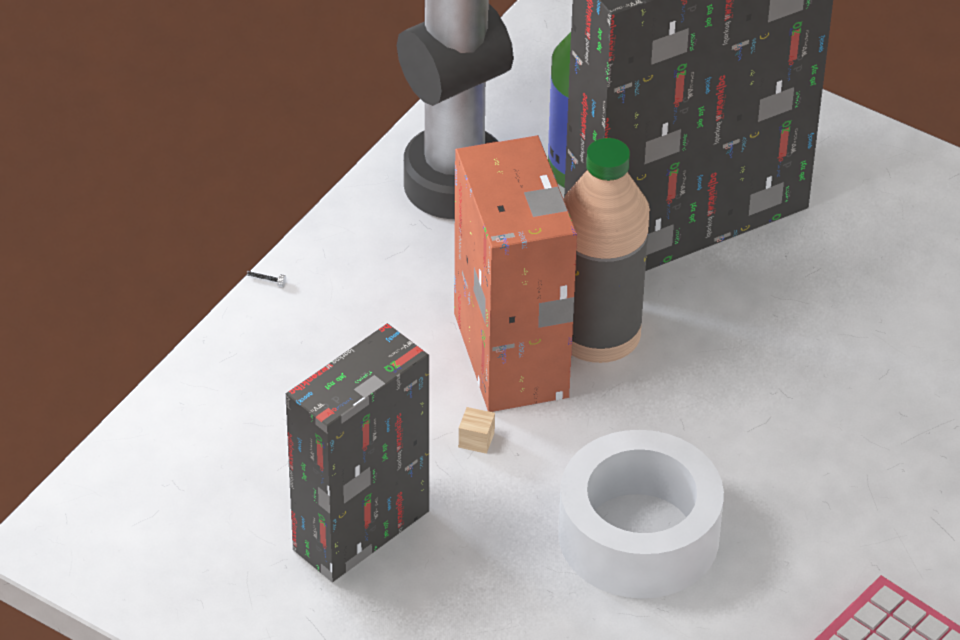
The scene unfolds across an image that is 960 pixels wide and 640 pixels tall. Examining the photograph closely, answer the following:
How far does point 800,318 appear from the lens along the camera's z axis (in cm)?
241.5

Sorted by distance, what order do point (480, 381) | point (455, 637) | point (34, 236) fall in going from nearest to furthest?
point (455, 637) → point (480, 381) → point (34, 236)

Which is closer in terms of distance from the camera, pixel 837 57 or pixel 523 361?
pixel 523 361

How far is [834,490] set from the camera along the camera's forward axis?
229.9 cm

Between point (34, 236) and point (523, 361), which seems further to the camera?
point (34, 236)

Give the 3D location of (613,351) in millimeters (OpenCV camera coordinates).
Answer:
(98, 23, 2375)

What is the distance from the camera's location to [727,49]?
7.613 feet

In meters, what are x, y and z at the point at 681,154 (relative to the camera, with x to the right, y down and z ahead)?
(0.148, -0.121, 2.374)

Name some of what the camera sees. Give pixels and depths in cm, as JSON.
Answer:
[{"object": "bolt", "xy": [279, 279], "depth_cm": 242.5}, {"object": "bottle", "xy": [608, 255], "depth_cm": 230.0}]

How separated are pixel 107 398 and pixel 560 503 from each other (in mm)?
1383

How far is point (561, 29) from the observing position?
263.6 cm

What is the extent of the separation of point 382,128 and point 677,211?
1.458m

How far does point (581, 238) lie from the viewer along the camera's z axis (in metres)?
2.295

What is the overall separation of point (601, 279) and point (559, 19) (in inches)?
15.46

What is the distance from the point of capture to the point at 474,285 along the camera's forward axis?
231.0cm

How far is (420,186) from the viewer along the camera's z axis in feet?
8.090

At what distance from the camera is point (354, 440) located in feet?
7.062

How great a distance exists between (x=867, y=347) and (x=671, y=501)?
0.215 metres
